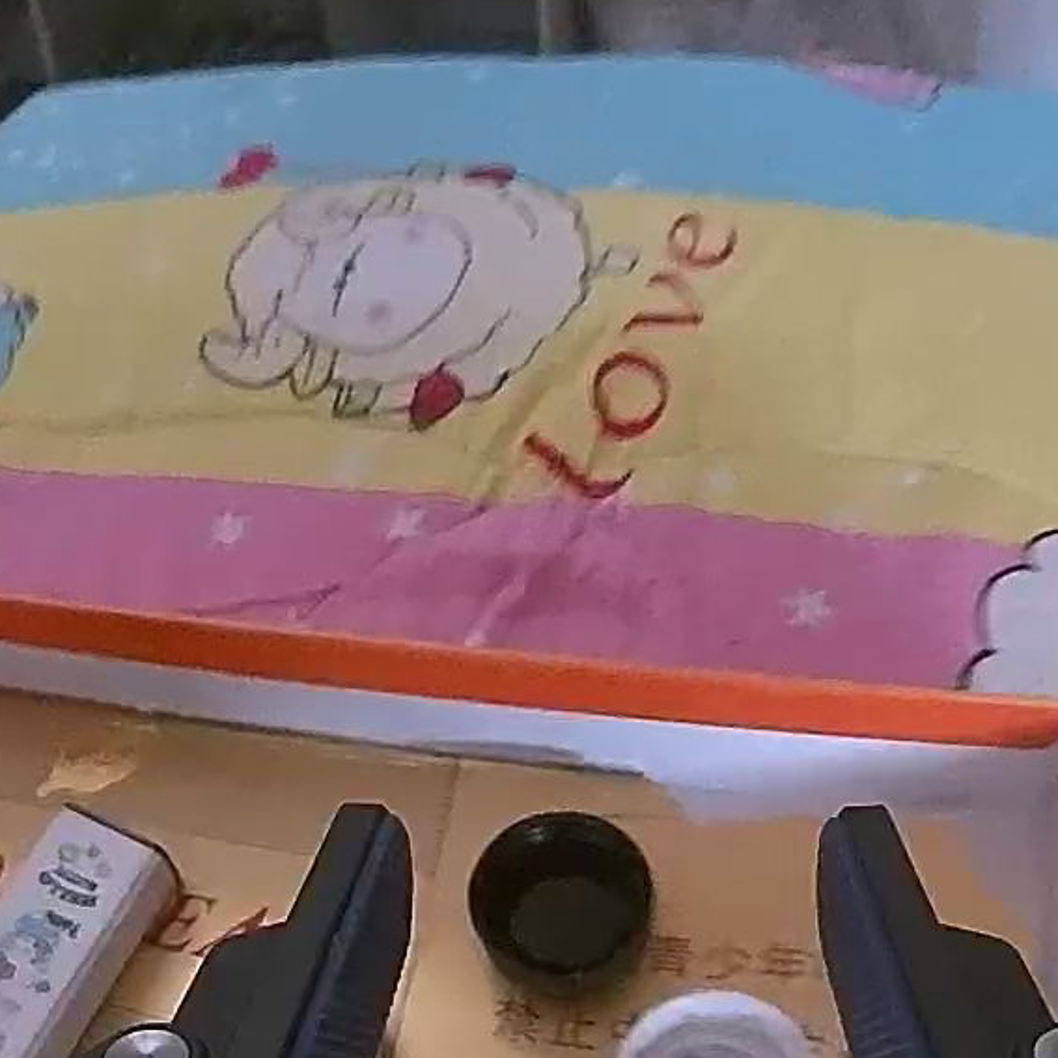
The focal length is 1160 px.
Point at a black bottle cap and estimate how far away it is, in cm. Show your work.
Location: (555, 889)
Edge pixels: (469, 904), (652, 904)
Size in the image = 652 − 469 = 183 px
Actual size ≈ 3.0 cm
Depth = focal length × actual size ÷ size in the image = 1160 × 3.0 ÷ 183 = 19.0 cm
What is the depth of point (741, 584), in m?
0.24
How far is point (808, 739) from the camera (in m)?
0.19
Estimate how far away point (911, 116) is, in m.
0.38
